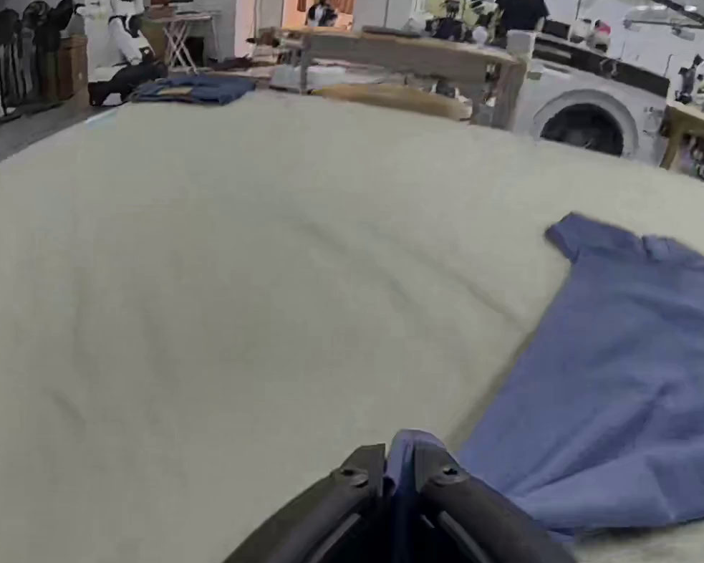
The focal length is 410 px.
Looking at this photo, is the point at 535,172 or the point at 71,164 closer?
the point at 71,164

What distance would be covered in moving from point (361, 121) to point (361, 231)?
49.1cm

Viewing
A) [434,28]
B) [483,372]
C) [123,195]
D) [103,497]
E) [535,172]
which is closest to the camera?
[103,497]

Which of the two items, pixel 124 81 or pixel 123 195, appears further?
pixel 124 81

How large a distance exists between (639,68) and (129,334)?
164.8 cm

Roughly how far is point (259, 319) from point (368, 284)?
0.10m

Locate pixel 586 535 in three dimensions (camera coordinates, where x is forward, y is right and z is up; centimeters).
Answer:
(18.1, 13.2, -15.0)

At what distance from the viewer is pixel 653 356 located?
278 mm

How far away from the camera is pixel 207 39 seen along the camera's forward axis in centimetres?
480.7

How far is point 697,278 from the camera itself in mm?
380

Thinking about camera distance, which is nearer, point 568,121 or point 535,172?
point 535,172

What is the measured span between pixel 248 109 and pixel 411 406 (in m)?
0.76

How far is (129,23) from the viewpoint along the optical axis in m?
2.68

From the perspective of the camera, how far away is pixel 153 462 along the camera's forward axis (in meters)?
0.20

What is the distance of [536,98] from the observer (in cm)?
125.2

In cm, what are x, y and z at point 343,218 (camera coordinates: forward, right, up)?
(44.5, -1.0, 7.0)

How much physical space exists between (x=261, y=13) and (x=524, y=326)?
6727 mm

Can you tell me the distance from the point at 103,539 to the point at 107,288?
8.54 inches

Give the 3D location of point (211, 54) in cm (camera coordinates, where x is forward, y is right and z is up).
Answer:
(496.8, -203.7, 315.3)

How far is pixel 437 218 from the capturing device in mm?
466

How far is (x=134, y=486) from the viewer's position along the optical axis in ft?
0.62

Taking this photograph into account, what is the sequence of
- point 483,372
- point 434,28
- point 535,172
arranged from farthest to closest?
1. point 434,28
2. point 535,172
3. point 483,372

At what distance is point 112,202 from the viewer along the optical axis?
0.44 meters
